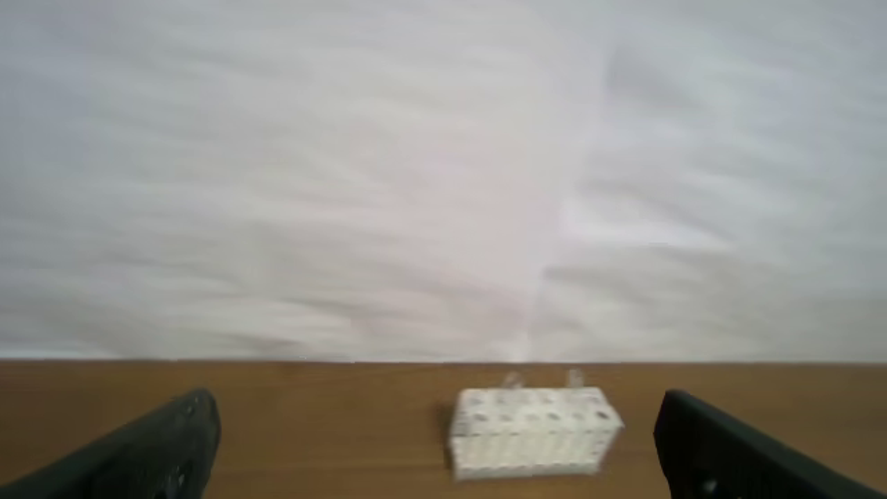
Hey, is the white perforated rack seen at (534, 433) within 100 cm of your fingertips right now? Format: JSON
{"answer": true}
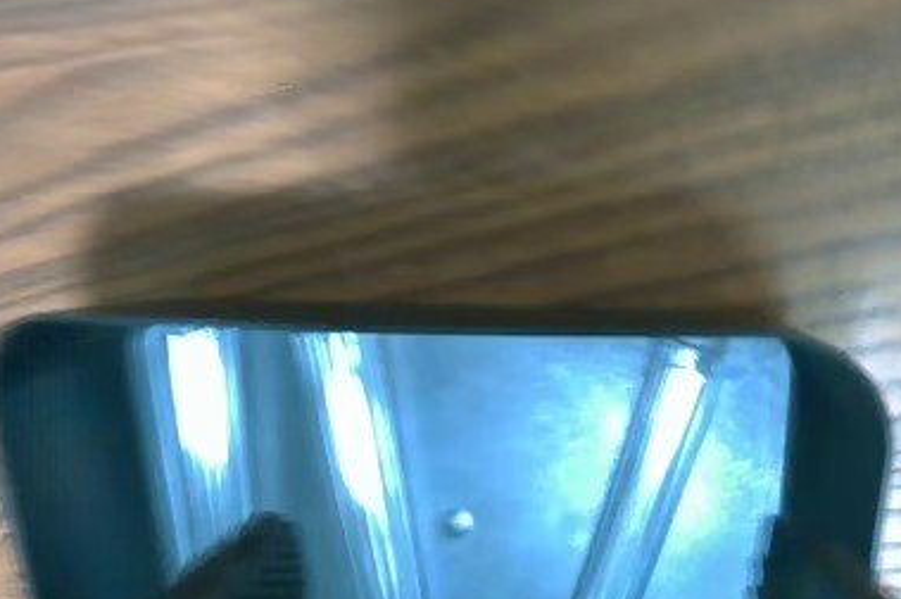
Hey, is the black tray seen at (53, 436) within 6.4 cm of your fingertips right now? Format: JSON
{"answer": false}
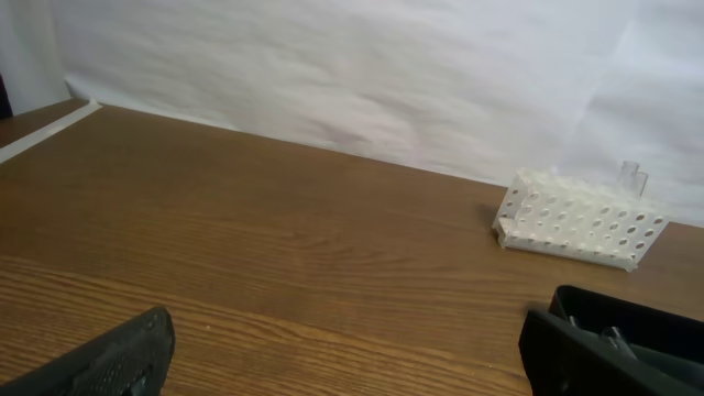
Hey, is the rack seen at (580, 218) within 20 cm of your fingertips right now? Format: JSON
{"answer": false}
